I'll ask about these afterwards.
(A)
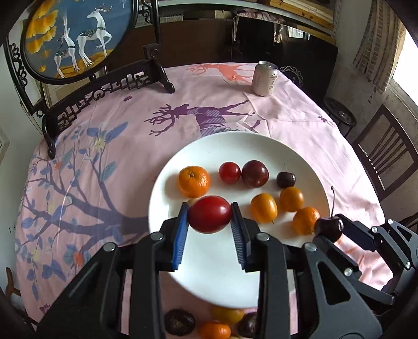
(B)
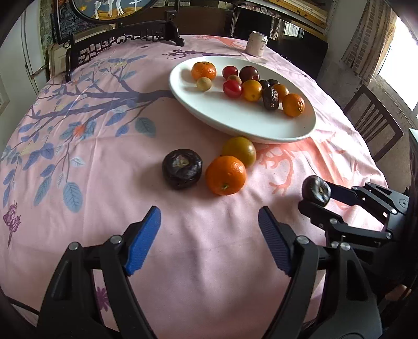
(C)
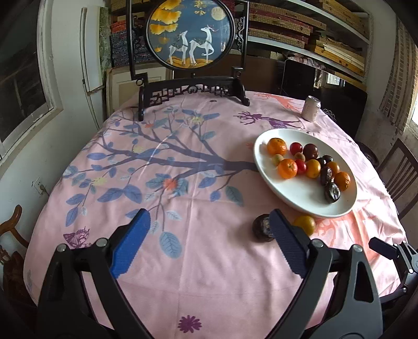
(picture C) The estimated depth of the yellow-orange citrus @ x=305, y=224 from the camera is 18.9 cm.
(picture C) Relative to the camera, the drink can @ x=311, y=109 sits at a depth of 47.8 cm.
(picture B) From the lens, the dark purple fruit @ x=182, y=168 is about 15.0 cm away.
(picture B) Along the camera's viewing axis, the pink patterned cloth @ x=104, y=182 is 14.7 cm out.
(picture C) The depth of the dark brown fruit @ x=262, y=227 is 19.8 cm.
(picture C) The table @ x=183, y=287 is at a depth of 15.1 cm.
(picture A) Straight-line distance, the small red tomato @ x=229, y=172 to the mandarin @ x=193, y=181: 5.2 cm.
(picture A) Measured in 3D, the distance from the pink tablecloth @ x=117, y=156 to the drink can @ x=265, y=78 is 38.4 cm.
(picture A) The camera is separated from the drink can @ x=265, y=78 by 35.1 cm.
